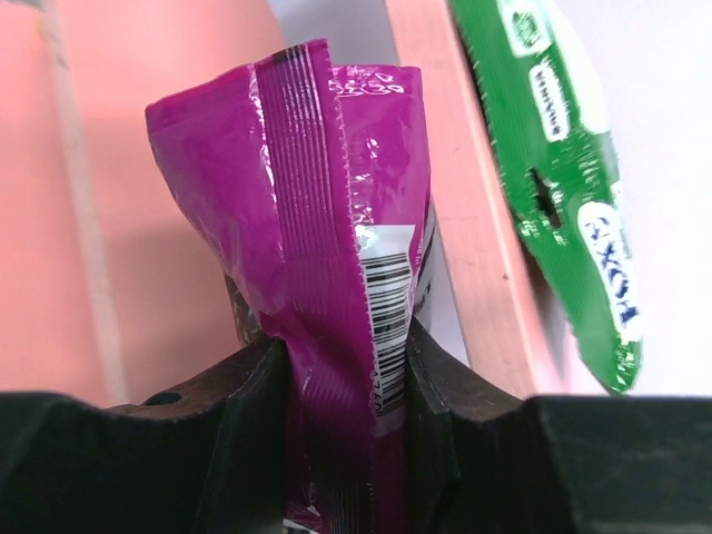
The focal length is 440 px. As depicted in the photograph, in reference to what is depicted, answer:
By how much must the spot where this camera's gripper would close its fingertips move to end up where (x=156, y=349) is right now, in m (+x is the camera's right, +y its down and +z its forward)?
(-0.093, 0.022, 0.055)

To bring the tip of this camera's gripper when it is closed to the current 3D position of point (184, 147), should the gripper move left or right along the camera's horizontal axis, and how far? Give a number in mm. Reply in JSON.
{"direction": "left", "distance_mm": 38}

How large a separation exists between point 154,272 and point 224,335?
0.167 feet

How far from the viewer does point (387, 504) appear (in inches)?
4.16

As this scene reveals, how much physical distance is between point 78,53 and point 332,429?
0.216 m

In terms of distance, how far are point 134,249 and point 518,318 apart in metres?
0.179

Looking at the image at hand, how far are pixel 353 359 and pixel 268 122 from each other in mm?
55

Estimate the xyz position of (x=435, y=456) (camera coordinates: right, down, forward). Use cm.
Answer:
(1.0, 2.8, 6.4)

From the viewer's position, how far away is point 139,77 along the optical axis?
0.760ft

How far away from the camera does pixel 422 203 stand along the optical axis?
0.105 m

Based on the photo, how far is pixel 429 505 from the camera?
0.072 meters

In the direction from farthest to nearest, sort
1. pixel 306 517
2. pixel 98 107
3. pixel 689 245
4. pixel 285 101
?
pixel 689 245 > pixel 98 107 > pixel 306 517 > pixel 285 101

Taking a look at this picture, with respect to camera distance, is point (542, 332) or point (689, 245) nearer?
point (542, 332)

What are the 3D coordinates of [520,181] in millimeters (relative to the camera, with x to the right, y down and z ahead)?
(43, -23, 119)

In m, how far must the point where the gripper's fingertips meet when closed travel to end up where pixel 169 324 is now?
0.111

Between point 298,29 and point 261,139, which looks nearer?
point 261,139

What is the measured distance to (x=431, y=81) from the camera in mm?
118

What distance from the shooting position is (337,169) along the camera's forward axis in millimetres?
90

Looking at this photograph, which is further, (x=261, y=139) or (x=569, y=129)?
(x=569, y=129)

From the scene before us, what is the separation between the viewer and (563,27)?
0.136m

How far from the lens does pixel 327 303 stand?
0.097 meters

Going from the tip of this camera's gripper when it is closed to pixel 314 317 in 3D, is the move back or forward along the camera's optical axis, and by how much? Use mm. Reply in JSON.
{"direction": "back", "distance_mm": 50}

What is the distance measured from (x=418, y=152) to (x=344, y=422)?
0.214 ft

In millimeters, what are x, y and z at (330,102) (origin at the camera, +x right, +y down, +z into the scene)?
(-7, -33, 89)

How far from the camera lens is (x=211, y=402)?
0.236 feet

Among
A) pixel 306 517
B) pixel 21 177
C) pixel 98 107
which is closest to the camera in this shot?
pixel 306 517

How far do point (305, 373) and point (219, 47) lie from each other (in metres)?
0.266
